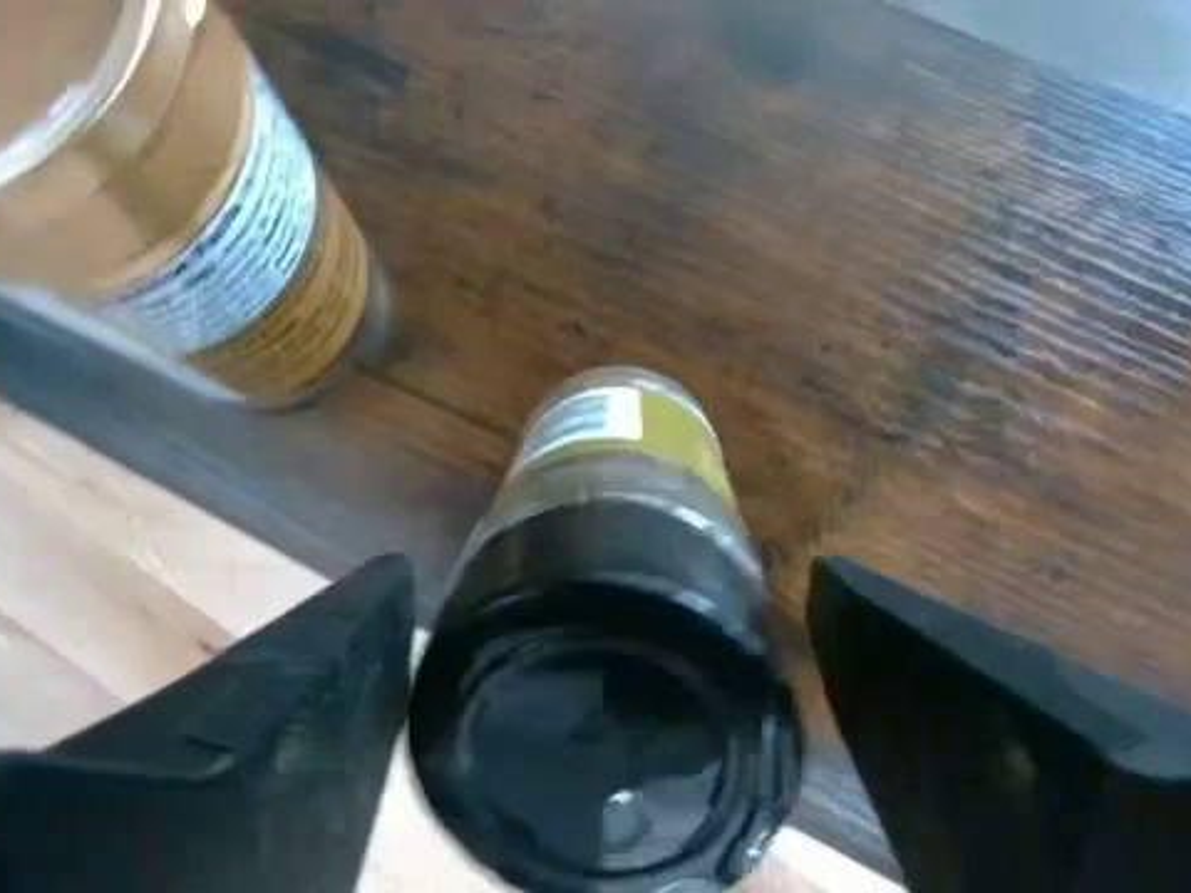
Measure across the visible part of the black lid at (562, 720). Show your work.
Physical span ≈ 4.2 cm
Edge pixels: (421, 671), (791, 799)
Span in pixels = √((791 - 421)² + (799 - 671)²) = 392 px
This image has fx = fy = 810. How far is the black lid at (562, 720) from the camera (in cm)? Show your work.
Depth = focal length × physical span / span in pixels = 810 × 4.2 / 392 = 8.7 cm
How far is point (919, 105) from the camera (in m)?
0.206
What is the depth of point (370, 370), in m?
0.201
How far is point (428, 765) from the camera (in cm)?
8.8
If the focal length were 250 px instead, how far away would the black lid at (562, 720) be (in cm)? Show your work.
Depth = focal length × physical span / span in pixels = 250 × 4.2 / 392 = 2.7 cm
